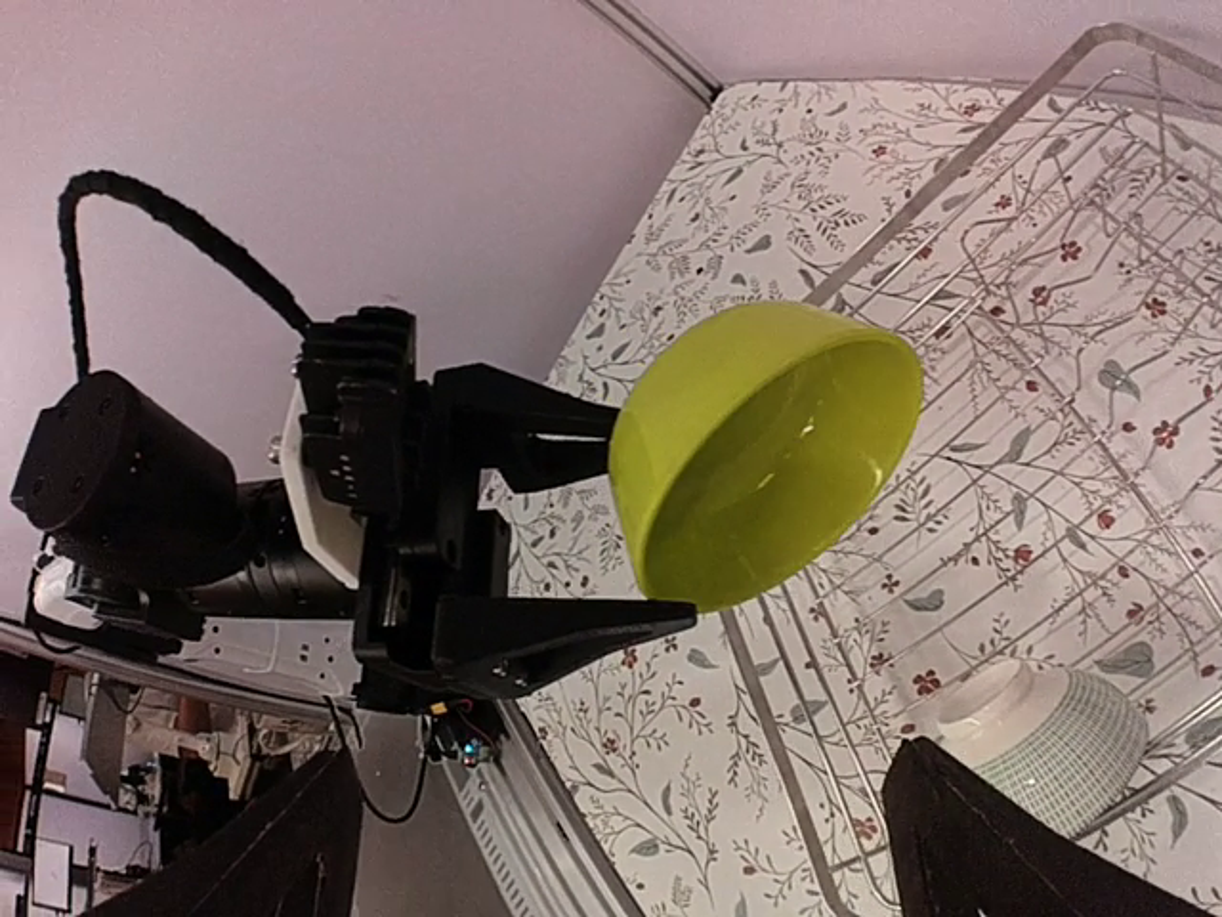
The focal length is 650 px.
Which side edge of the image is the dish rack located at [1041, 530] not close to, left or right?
Left

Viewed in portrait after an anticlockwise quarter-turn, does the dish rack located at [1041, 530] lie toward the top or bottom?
Top

